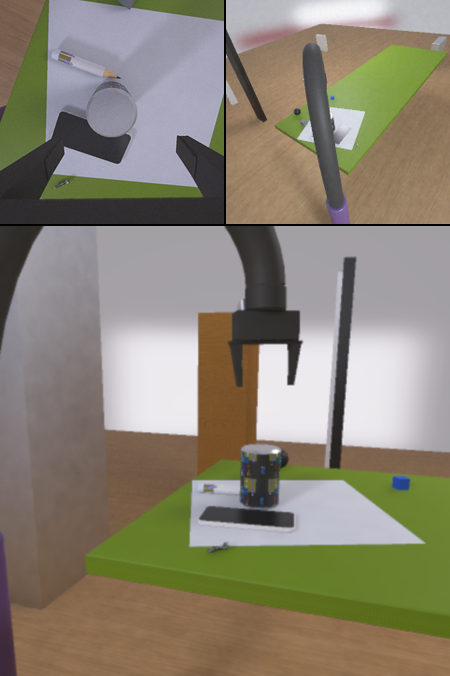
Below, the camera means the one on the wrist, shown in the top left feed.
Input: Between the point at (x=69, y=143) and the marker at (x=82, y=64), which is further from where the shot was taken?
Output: point at (x=69, y=143)
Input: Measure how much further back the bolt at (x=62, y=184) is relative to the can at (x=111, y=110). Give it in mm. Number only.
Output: 149
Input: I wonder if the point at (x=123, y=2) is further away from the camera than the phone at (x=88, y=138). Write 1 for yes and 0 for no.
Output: 0
